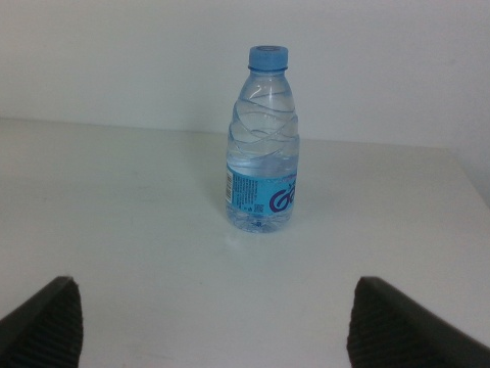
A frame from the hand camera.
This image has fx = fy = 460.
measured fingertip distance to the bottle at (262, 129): 0.277 m
